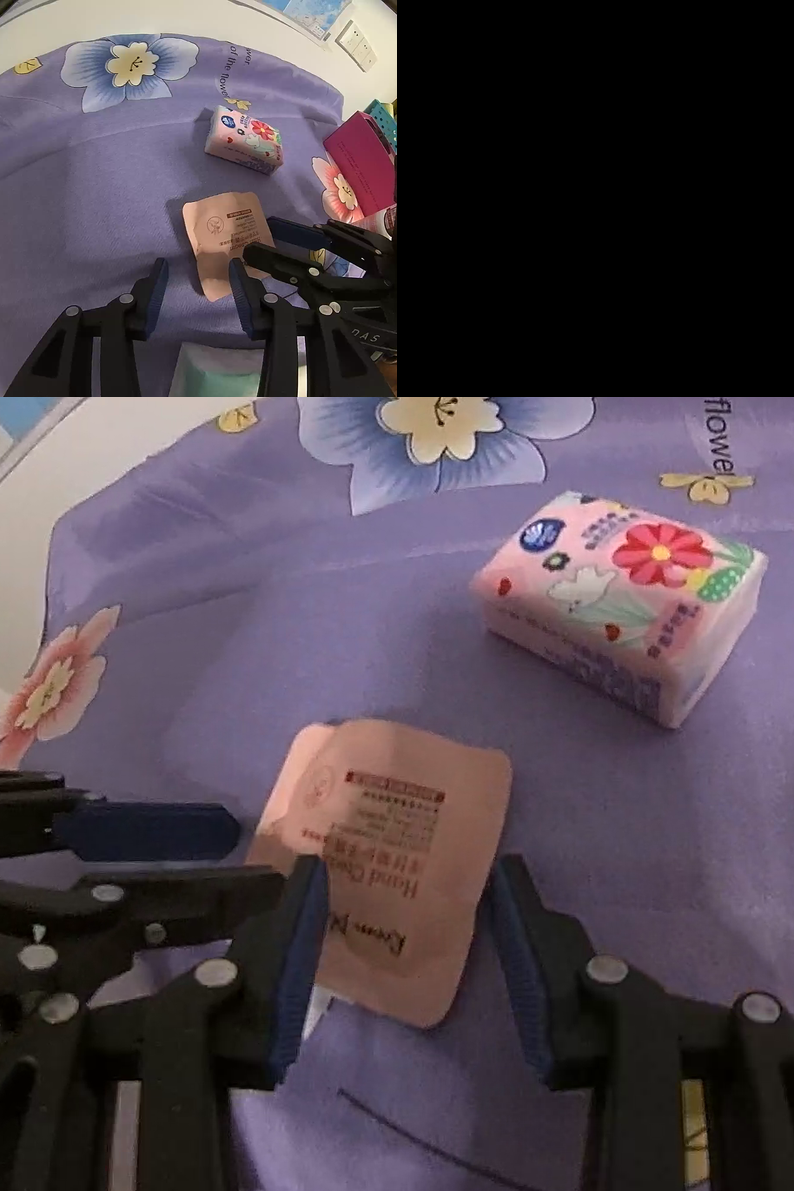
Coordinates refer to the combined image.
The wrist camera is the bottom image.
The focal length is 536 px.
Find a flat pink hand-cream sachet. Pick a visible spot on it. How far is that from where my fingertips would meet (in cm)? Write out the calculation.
Where the fingertips would meet: at (410, 884), depth ≈ 12.9 cm
Flat pink hand-cream sachet: at (402, 827), depth ≈ 13.0 cm
Ahead = object depth - fingertip depth = 13.0 - 12.9 = 0.1 cm
Right of the fingertips ≈ -0.2 cm
Down from the fingertips ≈ -1.4 cm
Straight-line distance = sqrt(ahead^2 + right^2 + down^2) = sqrt(0.1^2 + (-0.2)^2 + (-1.4)^2) = 1.4 cm
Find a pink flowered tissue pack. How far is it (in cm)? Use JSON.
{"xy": [618, 602], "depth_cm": 12.5}
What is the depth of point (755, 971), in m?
0.09
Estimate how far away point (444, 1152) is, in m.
0.09
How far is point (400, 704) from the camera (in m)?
0.17
